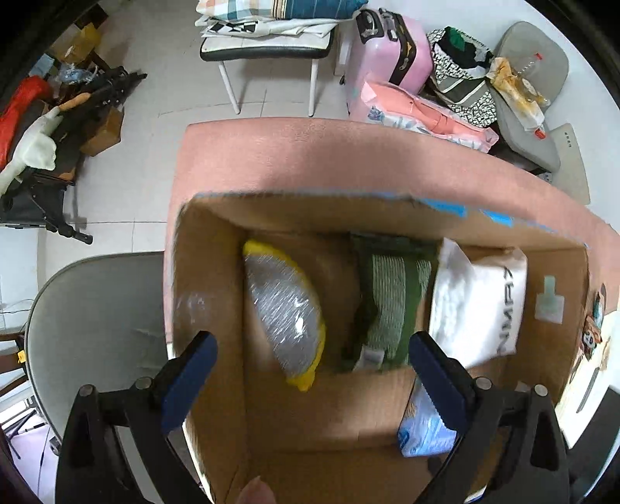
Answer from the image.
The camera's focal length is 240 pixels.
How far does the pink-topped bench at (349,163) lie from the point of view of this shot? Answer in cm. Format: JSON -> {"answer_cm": 21.3}
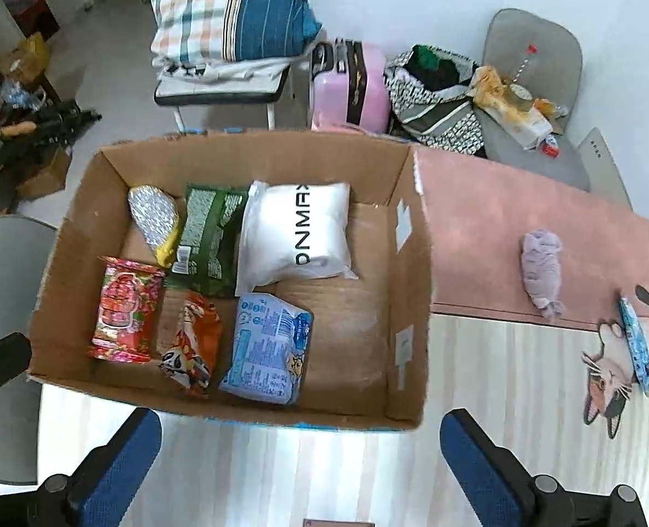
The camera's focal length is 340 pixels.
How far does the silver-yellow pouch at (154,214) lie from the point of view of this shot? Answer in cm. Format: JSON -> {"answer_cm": 34.3}
